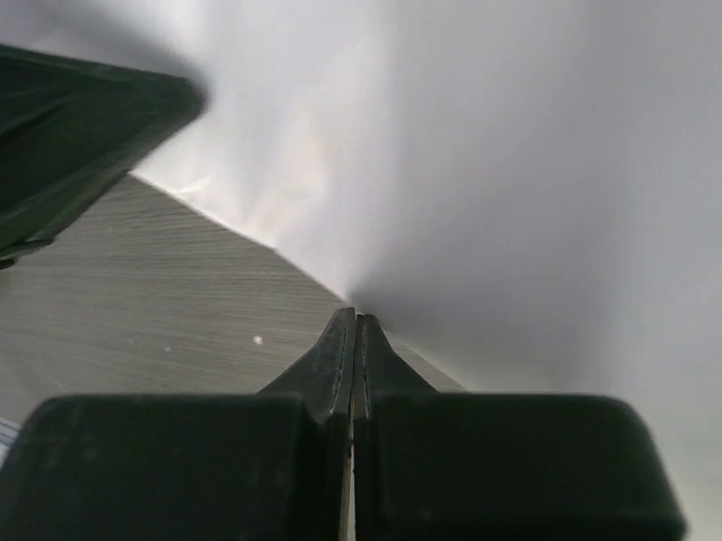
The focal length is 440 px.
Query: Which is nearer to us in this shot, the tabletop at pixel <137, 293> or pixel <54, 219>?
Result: Pixel <54, 219> is closer to the camera.
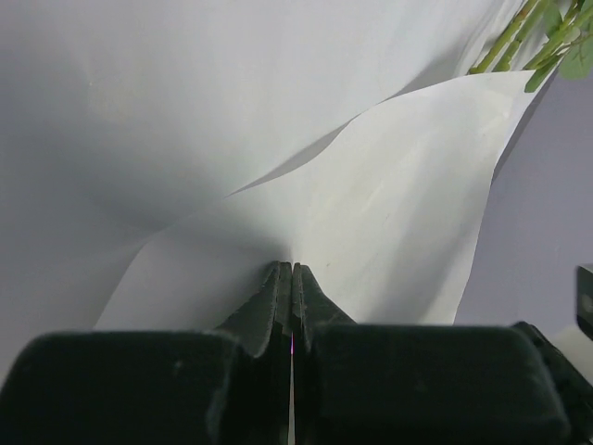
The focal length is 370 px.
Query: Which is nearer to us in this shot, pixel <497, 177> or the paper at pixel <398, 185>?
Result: The paper at pixel <398, 185> is closer to the camera.
